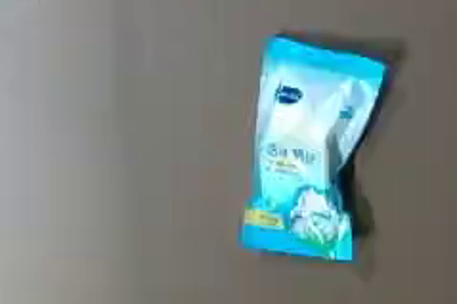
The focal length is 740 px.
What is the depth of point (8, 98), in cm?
60.4
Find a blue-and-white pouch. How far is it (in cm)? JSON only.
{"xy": [310, 148], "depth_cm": 58.9}
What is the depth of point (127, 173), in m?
0.611
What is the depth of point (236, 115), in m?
0.601
